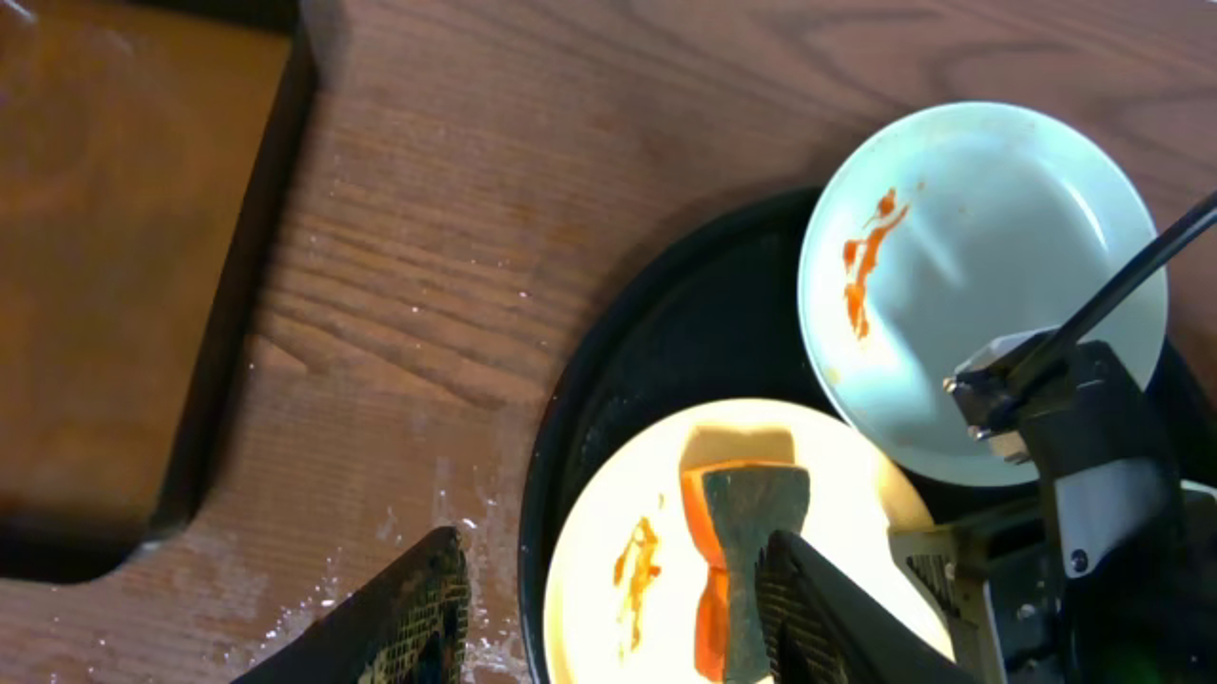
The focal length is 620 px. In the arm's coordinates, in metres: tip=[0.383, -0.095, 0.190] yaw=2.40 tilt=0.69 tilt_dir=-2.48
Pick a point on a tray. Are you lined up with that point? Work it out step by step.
Tray: at (695, 342)
Spot straight below the gripper: (551, 508)
Error right in the image ≈ 0.068 m
Error up in the image ≈ 0.080 m
Image right, in the arm's axes = (cos(yaw), sin(yaw)) = (cos(2.40), sin(2.40)) = (-0.737, 0.675)
Image up, in the arm's axes = (-sin(yaw), cos(yaw)) = (-0.675, -0.737)
Move = error right · image right + error up · image up = 0.068 · (-0.737, 0.675) + 0.080 · (-0.675, -0.737) = (-0.104, -0.013) m
Goal = tip + move = (0.383, -0.095) + (-0.104, -0.013) = (0.279, -0.108) m
Length of the move = √((-0.104)² + (-0.013)²) = 0.105 m
Lined up (within 0.02 m)? 0.105 ≥ 0.02, so no
